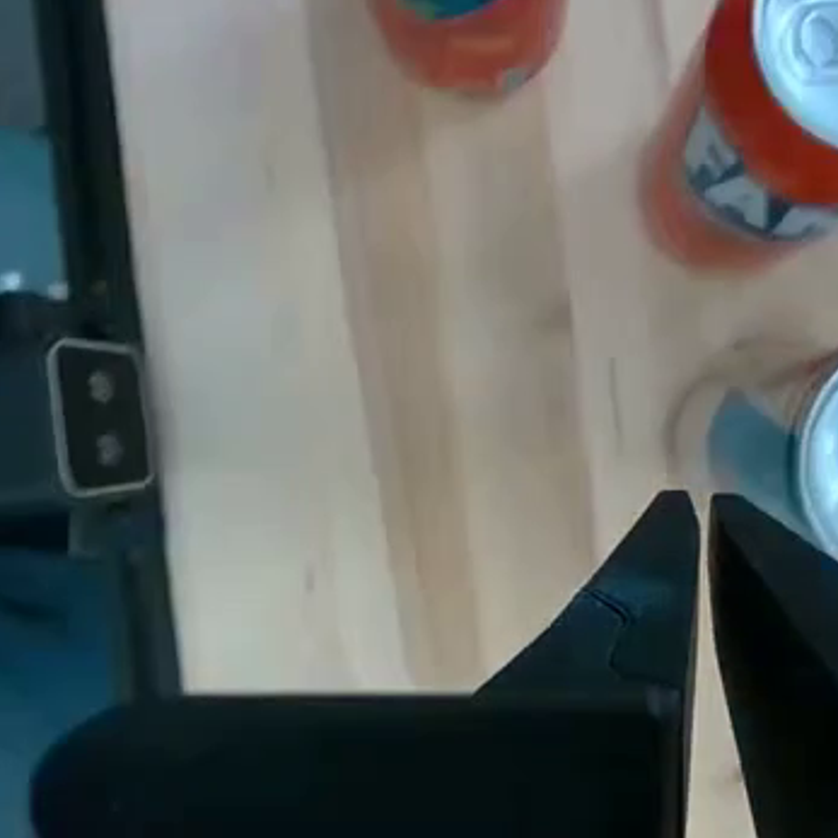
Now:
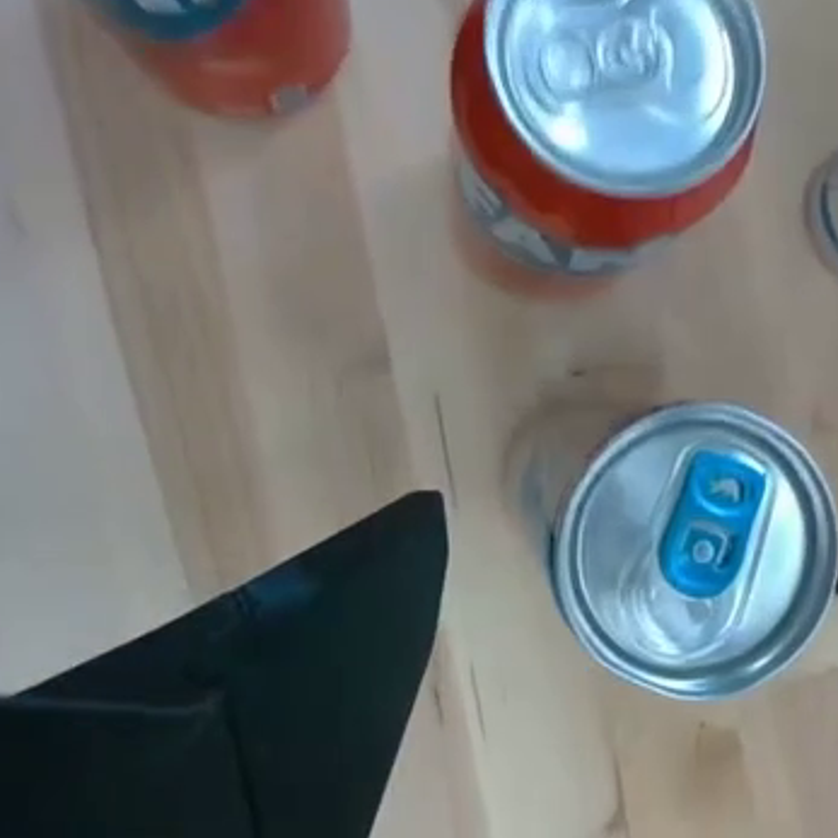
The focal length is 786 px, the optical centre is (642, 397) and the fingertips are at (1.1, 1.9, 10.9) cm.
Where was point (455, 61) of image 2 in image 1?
[717, 28]
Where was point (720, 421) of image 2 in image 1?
out of view
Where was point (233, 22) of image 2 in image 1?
[499, 2]
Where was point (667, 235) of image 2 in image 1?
out of view
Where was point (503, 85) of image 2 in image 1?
[762, 50]
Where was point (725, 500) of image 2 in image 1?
out of view
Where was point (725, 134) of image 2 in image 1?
out of view
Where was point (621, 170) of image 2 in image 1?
out of view
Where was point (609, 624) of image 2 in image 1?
out of view
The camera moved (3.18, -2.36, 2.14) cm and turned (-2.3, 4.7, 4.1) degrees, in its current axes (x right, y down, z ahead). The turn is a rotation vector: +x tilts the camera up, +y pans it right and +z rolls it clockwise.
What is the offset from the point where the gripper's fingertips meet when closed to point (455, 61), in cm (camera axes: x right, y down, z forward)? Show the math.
In image 1: (717, 28)
Lens distortion: small
Corrected for the turn = (717, 28) rotated by (2.3, -4.7, -4.1) degrees = (625, -12)
Shift in x = 625 - 455 = 170 px
Pixels from centre = 625 - 642 = -17 px
Depth = (focal length × move right - pixels from centre × move ahead) / shift = (786 × 3.18 - (-17) × 2.14) / 170 = (2499.48 - (-36.38)) / 170 = 2535.86 / 170 = 14.9 cm
Right of the camera = (x - centre x) × depth / focal length = (455 - 642) × 14.9 / 786 = -3.5 cm
Down from the camera = (y - centre y) × depth / focal length = (61 - 397) × 14.9 / 786 = -6.4 cm
Offset = (right, down, depth) - fingertips = (-3.5, -6.4, 14.9) - (1.1, 1.9, 10.9) = (-4.6, -8.3, 4.0) cm
If I closed now, would that point be between the fingertips? no
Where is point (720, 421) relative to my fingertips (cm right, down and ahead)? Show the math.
In image 1: out of view, so can't triangulate
Estimated depth ≈ 13.8 cm
Right of the camera = (x - centre x) × depth / focal length = (720 - 642) × 13.8 / 786 = 1.4 cm
Down from the camera = (y - centre y) × depth / focal length = (421 - 397) × 13.8 / 786 = 0.4 cm
Offset = (right, down, depth) - fingertips = (1.4, 0.4, 13.8) - (1.1, 1.9, 10.9) = (0.3, -1.5, 2.9) cm
If I closed now, would that point be between the fingertips? no
